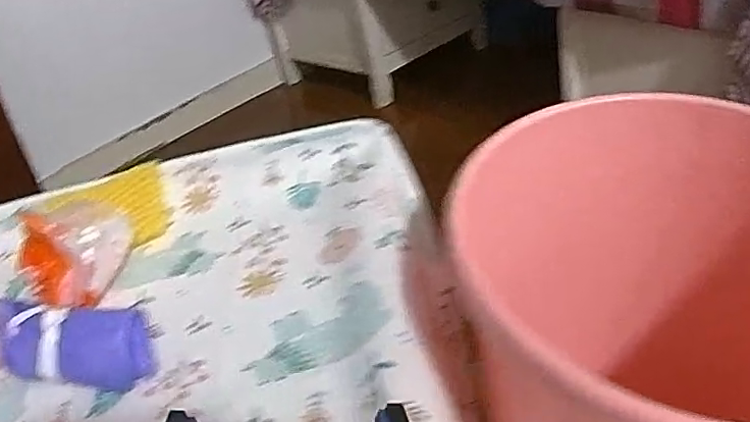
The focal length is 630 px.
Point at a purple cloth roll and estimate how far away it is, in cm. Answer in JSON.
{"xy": [103, 349], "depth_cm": 26.2}
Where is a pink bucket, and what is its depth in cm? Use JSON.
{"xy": [702, 303], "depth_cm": 32.0}
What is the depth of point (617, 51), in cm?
94.3
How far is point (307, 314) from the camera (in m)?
0.282
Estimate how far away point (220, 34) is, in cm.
162.2
